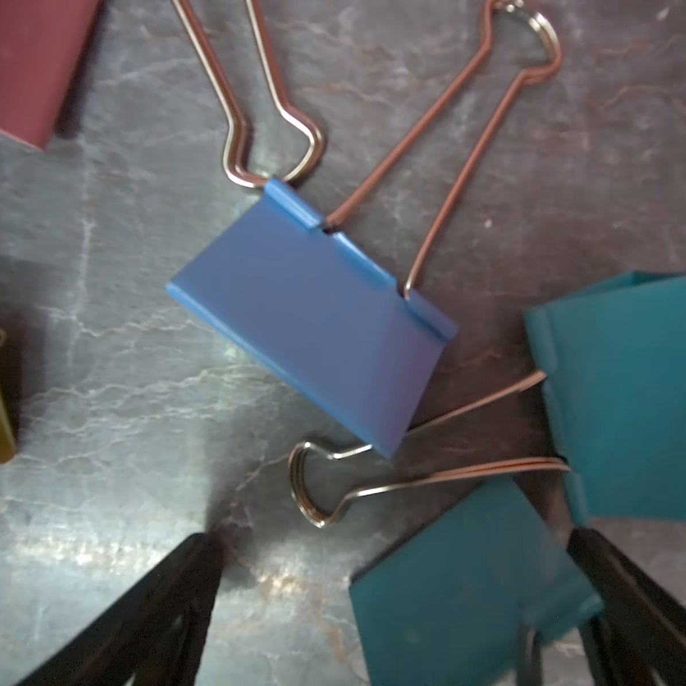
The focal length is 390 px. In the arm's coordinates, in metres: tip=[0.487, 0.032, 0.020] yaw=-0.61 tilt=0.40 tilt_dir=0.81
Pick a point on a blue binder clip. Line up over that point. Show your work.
Blue binder clip: at (617, 339)
Where the gripper would land: (389, 549)
Error right in the image ~ 0.046 m
Error up in the image ~ 0.051 m
Image right, in the arm's axes = (cos(yaw), sin(yaw)) = (cos(-0.61), sin(-0.61)) = (0.820, -0.573)
Image up, in the arm's axes = (-sin(yaw), cos(yaw)) = (0.573, 0.820)
Move = error right * image right + error up * image up = 0.046 * (0.820, -0.573) + 0.051 * (0.573, 0.820) = (0.067, 0.015) m
New position = tip + move = (0.487, 0.032) + (0.067, 0.015) = (0.554, 0.047) m
Length of the move = sqrt(0.067**2 + 0.015**2) = 0.069 m
Already lined up (within 0.02 m)? 0.069 >= 0.02, so no
